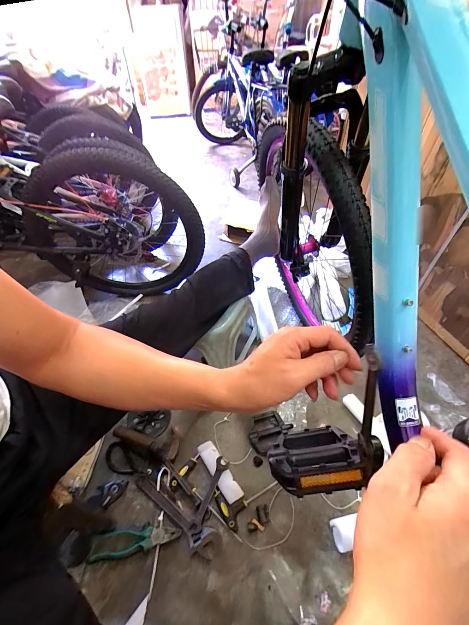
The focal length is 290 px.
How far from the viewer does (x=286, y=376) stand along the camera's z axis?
273mm

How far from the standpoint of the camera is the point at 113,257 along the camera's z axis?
954 mm

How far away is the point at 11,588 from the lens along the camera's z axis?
270mm

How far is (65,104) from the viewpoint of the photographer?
4.207 ft

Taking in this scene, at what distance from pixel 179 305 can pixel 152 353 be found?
1.115 ft

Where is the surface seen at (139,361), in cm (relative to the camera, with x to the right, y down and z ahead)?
(-11.0, 5.8, 33.3)

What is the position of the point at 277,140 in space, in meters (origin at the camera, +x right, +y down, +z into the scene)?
(0.105, -0.420, 0.703)

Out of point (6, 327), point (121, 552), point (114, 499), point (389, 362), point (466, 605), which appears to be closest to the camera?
point (466, 605)

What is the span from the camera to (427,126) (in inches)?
32.42

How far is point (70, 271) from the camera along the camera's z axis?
3.342ft

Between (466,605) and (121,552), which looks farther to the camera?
(121,552)

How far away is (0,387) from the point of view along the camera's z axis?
0.402 metres

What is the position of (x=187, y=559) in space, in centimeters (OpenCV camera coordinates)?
(-10.0, 52.0, 59.9)

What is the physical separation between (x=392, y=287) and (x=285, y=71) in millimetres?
1745

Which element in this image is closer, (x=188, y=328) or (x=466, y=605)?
(x=466, y=605)

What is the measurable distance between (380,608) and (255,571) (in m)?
0.586

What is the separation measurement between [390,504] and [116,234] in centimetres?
88.8

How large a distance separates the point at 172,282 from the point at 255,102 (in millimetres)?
1098

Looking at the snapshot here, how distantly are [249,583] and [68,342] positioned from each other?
2.006 feet

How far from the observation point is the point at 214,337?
2.459 feet

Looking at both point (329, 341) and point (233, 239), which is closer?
point (329, 341)

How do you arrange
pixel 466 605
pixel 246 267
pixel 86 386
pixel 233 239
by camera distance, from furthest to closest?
1. pixel 233 239
2. pixel 246 267
3. pixel 86 386
4. pixel 466 605

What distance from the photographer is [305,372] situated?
0.278 m
